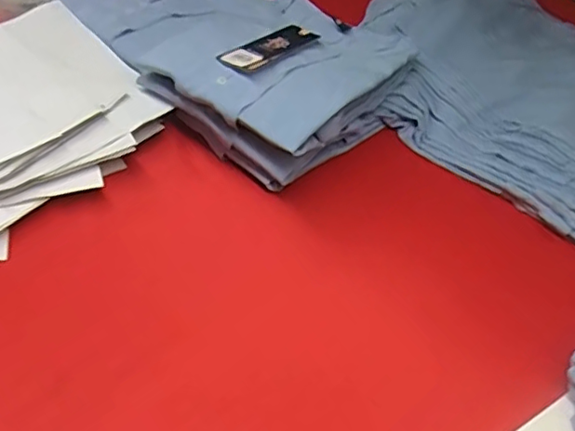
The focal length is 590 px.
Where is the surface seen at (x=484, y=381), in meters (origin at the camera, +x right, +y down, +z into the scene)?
(0.170, 0.144, 0.507)

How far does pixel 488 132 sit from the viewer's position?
0.694 m

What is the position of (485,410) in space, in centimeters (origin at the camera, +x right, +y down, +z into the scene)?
(16.4, 16.2, 48.7)

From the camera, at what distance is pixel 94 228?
1.811 feet

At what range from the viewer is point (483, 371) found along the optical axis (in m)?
0.515

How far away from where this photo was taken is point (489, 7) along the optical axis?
85.4 centimetres

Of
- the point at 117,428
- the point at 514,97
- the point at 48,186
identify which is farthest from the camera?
the point at 514,97

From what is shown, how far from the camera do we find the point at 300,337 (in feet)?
1.666

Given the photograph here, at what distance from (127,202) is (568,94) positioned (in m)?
0.553

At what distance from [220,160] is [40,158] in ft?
0.592

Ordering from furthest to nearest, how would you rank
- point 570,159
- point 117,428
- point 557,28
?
1. point 557,28
2. point 570,159
3. point 117,428

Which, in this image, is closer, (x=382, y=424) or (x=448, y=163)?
(x=382, y=424)

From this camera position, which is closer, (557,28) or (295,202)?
(295,202)

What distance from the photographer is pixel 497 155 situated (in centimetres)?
67.0

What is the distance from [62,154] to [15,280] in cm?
14.0

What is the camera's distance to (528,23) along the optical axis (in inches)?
33.86

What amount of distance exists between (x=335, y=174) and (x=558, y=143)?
260 millimetres

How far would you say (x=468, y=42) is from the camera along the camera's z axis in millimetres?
783

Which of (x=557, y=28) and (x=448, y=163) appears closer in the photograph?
(x=448, y=163)

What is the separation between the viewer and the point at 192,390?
1.545ft

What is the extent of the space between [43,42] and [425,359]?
0.555m

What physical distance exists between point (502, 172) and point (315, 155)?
209mm

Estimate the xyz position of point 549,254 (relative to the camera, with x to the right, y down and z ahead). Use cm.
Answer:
(27.4, 4.0, 61.3)
